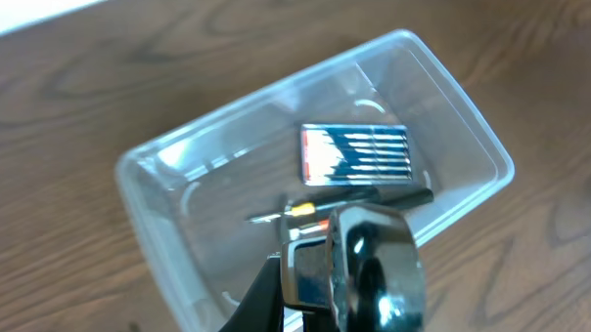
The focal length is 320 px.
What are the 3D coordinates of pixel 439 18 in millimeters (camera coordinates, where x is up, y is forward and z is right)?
(221, 466, 215)

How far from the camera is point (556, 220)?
1.281ft

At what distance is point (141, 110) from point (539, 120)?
20.53 inches

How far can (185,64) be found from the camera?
1.308ft

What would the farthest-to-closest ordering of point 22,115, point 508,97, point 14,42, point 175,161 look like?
point 508,97 → point 14,42 → point 22,115 → point 175,161

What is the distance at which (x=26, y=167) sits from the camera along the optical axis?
341 millimetres

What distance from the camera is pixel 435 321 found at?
1.116ft

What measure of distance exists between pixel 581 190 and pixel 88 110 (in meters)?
0.620

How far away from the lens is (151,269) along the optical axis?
12.83 inches

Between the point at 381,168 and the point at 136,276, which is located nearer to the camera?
the point at 136,276

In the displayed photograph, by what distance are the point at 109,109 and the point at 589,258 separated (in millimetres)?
601

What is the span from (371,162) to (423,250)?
11.6cm

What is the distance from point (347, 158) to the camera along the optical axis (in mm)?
371

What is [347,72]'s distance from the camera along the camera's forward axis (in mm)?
338

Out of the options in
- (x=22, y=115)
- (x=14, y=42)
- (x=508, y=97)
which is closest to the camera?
(x=22, y=115)

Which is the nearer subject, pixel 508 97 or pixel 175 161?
pixel 175 161

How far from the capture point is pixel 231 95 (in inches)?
15.49

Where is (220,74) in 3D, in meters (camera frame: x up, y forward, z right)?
(0.116, 0.400, -0.095)

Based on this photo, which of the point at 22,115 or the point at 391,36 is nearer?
the point at 391,36

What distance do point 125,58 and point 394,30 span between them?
0.364 meters

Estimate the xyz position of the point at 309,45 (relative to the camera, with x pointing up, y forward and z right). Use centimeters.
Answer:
(16.4, 42.8, 1.9)

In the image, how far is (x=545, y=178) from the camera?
1.333 ft

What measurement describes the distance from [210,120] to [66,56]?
0.840 feet
